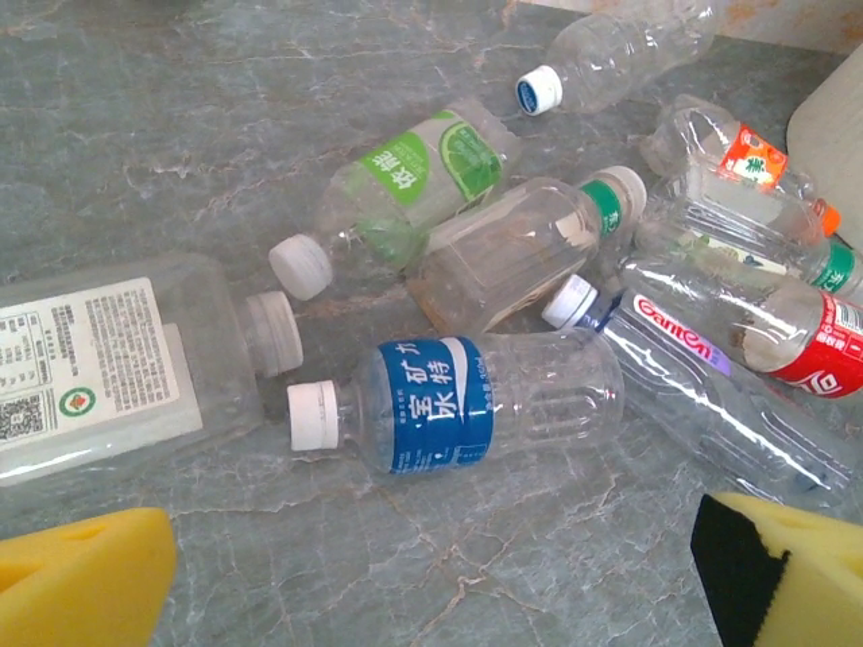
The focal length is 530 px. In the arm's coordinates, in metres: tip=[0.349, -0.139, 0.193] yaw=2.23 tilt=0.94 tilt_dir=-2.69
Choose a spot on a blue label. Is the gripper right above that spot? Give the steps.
Blue label: pixel (438, 376)
Going straight down, the gripper lands at: (332, 560)
Gap right in the picture: about 0.035 m
Gap up in the picture: about 0.073 m
Picture right, in the arm's axes = (cos(yaw), sin(yaw)) = (cos(2.23), sin(2.23)) = (-0.612, 0.790)
Picture up, in the arm's axes = (-sin(yaw), cos(yaw)) = (-0.790, -0.612)
Move = gap right * picture right + gap up * picture up = 0.035 * (-0.612, 0.790) + 0.073 * (-0.790, -0.612) = (-0.079, -0.017) m
Target = tip + move = (0.349, -0.139) + (-0.079, -0.017) = (0.270, -0.156) m
Length of the move = sqrt((-0.079)^2 + (-0.017)^2) = 0.081 m
Lined up (within 0.02 m)? 0.081 >= 0.02, so no
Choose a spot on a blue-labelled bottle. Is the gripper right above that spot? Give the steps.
Blue-labelled bottle: pixel (426, 405)
Going straight down, the gripper lands at: (332, 560)
Gap right in the picture: about 0.030 m
Gap up in the picture: about 0.059 m
Picture right, in the arm's axes = (cos(yaw), sin(yaw)) = (cos(2.23), sin(2.23)) = (-0.612, 0.790)
Picture up, in the arm's axes = (-sin(yaw), cos(yaw)) = (-0.790, -0.612)
Move = gap right * picture right + gap up * picture up = 0.030 * (-0.612, 0.790) + 0.059 * (-0.790, -0.612) = (-0.065, -0.012) m
Target = tip + move = (0.349, -0.139) + (-0.065, -0.012) = (0.284, -0.151) m
Length of the move = sqrt((-0.065)^2 + (-0.012)^2) = 0.066 m
Lined up (within 0.02 m)? 0.066 >= 0.02, so no
